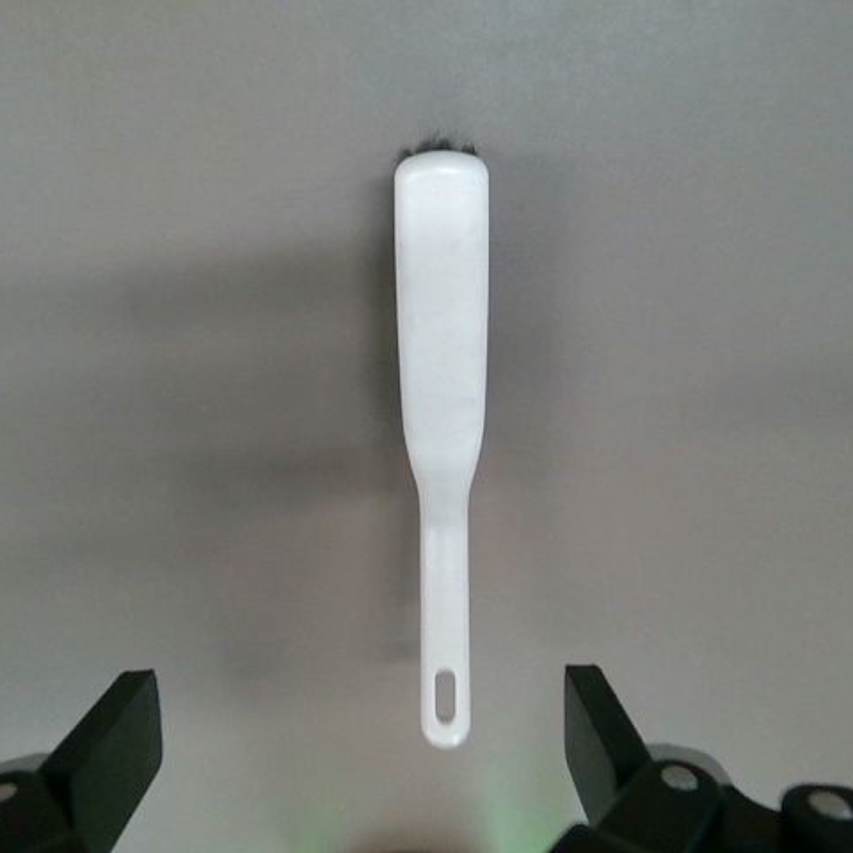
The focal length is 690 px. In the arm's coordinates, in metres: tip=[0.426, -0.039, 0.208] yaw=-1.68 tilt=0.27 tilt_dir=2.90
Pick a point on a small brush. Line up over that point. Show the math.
Small brush: at (441, 178)
Going straight down, the gripper lands at: (396, 396)
Error right in the picture ≈ 0.021 m
Error up in the picture ≈ 0.108 m
Picture right, in the arm's axes = (cos(yaw), sin(yaw)) = (cos(-1.68), sin(-1.68)) = (-0.109, -0.994)
Picture up, in the arm's axes = (-sin(yaw), cos(yaw)) = (0.994, -0.109)
Move = error right × picture right + error up × picture up = 0.021 × (-0.109, -0.994) + 0.108 × (0.994, -0.109) = (0.105, -0.033) m
Target = tip + move = (0.426, -0.039) + (0.105, -0.033) = (0.531, -0.072) m
Length of the move = √(0.105² + (-0.033)²) = 0.110 m
Lined up already (within 0.02 m)? 0.110 ≥ 0.02, so no
